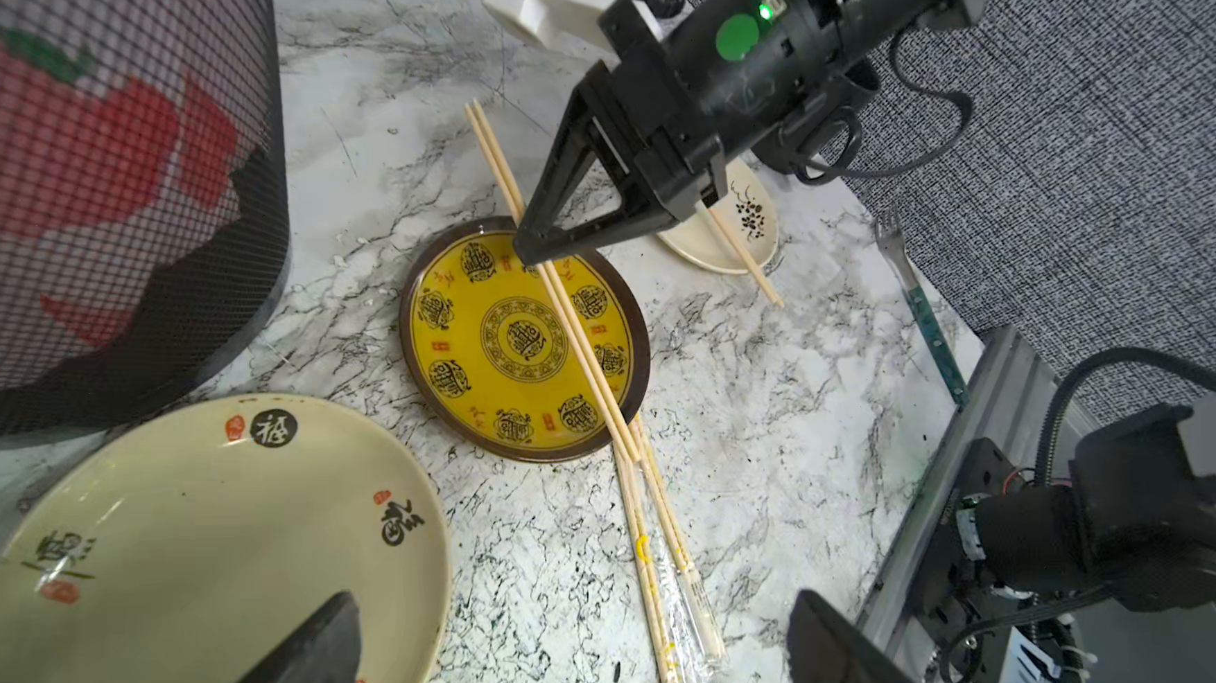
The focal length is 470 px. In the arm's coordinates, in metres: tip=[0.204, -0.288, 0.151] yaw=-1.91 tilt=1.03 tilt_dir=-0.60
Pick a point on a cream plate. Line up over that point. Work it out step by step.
Cream plate: pixel (172, 539)
Going straight down, the gripper lands at: (453, 620)
Gap right in the image ≈ -0.109 m
Gap up in the image ≈ 0.026 m
Image right, in the arm's axes = (cos(yaw), sin(yaw)) = (cos(-1.91), sin(-1.91)) = (-0.333, -0.943)
Image up, in the arm's axes = (-sin(yaw), cos(yaw)) = (0.943, -0.333)
Move = gap right × image right + gap up × image up = -0.109 × (-0.333, -0.943) + 0.026 × (0.943, -0.333) = (0.061, 0.094) m
Goal = tip + move = (0.204, -0.288) + (0.061, 0.094) = (0.265, -0.194) m
Distance to move = √(0.061² + 0.094²) = 0.112 m
Lined up already (within 0.02 m)? 0.112 ≥ 0.02, so no
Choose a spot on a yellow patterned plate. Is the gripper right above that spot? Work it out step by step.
Yellow patterned plate: pixel (454, 373)
Going straight down, the gripper lands at: (453, 620)
Gap right in the image ≈ -0.010 m
Gap up in the image ≈ 0.110 m
Image right, in the arm's axes = (cos(yaw), sin(yaw)) = (cos(-1.91), sin(-1.91)) = (-0.333, -0.943)
Image up, in the arm's axes = (-sin(yaw), cos(yaw)) = (0.943, -0.333)
Move = gap right × image right + gap up × image up = -0.010 × (-0.333, -0.943) + 0.110 × (0.943, -0.333) = (0.107, -0.027) m
Goal = tip + move = (0.204, -0.288) + (0.107, -0.027) = (0.311, -0.315) m
Distance to move = √(0.107² + (-0.027)²) = 0.110 m
Lined up (within 0.02 m)? 0.110 ≥ 0.02, so no
